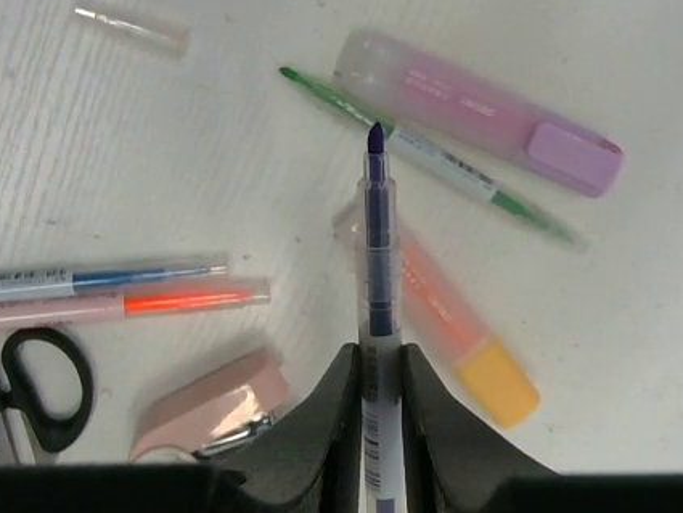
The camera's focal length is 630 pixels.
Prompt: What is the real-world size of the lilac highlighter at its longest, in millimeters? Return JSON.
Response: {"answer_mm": 117}

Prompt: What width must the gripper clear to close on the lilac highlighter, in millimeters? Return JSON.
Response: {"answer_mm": 23}

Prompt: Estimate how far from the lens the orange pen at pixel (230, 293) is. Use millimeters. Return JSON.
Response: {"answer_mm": 239}

